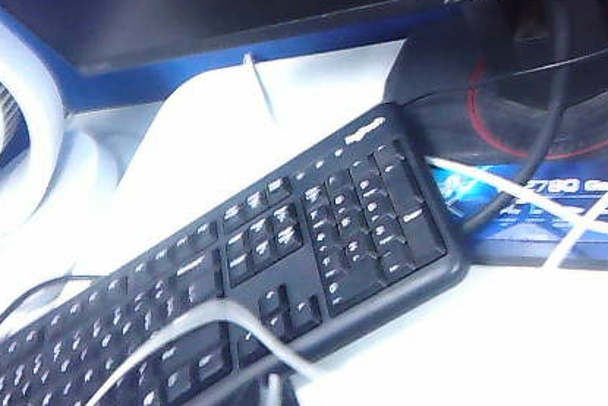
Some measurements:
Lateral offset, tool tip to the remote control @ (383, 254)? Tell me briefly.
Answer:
I don't see the remote control anywhere in the frame.
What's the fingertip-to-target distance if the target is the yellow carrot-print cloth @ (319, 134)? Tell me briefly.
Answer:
I don't see the yellow carrot-print cloth anywhere in the frame.
